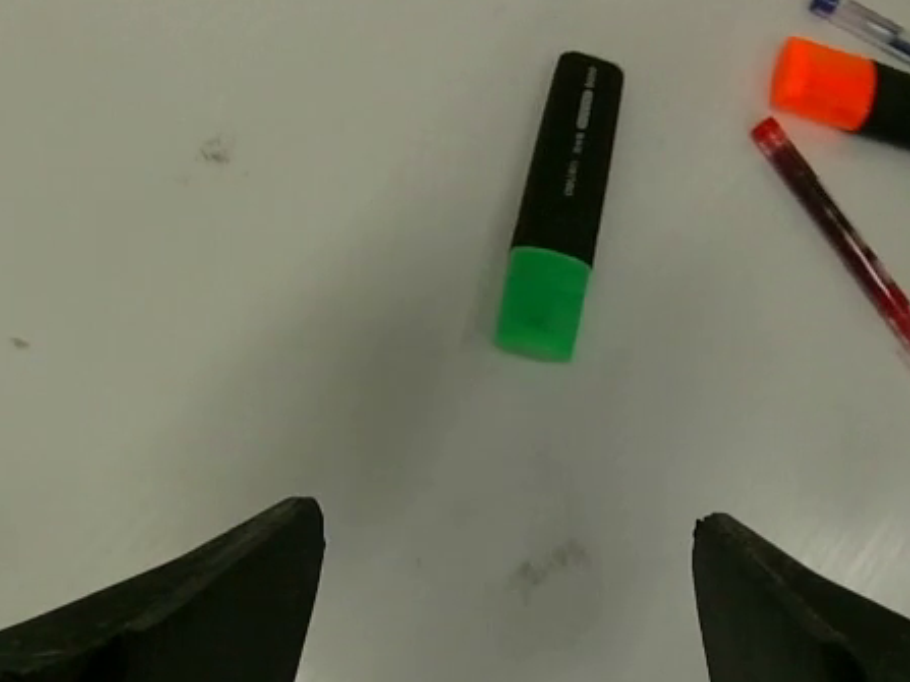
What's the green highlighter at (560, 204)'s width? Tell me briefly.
0.026 m

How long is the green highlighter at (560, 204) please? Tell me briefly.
0.104 m.

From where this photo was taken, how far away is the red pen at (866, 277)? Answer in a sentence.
The camera is 0.291 m from the red pen at (866, 277).

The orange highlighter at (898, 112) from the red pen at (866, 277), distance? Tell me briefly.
Somewhere around 0.061 m.

